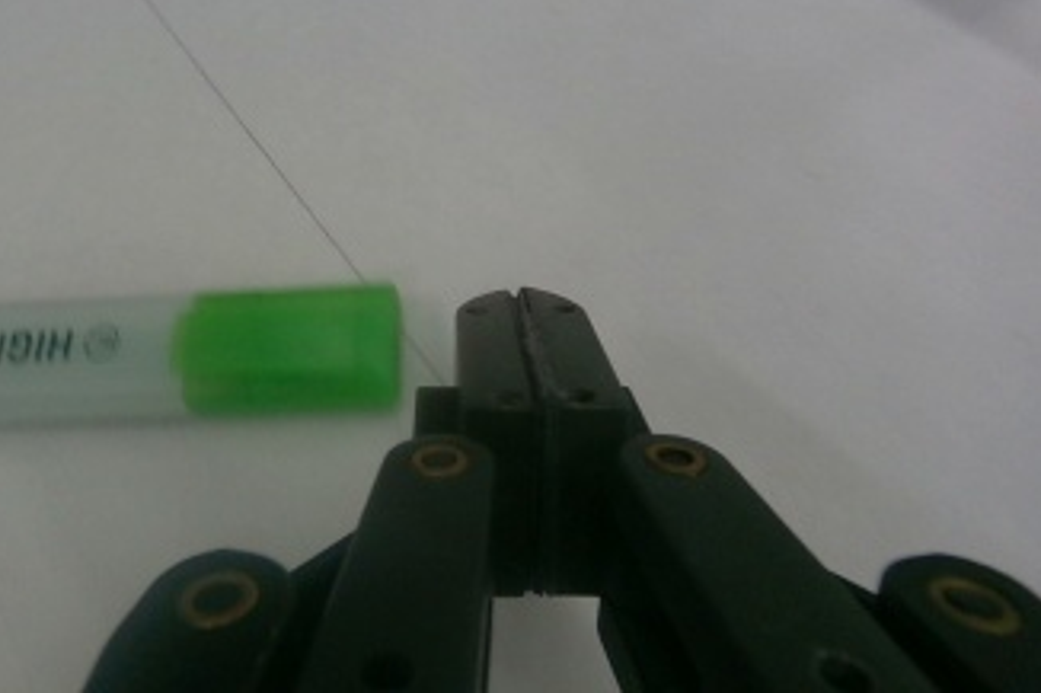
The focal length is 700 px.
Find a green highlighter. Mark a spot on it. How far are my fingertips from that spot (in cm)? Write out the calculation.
Where the fingertips would meet: at (507, 349), depth ≈ 11.2 cm
Green highlighter: at (234, 349), depth ≈ 12.8 cm
Ahead = object depth − fingertip depth = 12.8 − 11.2 = 1.6 cm
Right of the fingertips ≈ -4.9 cm
Down from the fingertips ≈ 0.1 cm
Straight-line distance = √(ahead² + right² + down²) = √(1.6² + (-4.9)² + 0.1²) = 5.2 cm
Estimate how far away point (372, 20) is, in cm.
17.5
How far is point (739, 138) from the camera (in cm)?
15.2
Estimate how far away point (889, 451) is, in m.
0.12
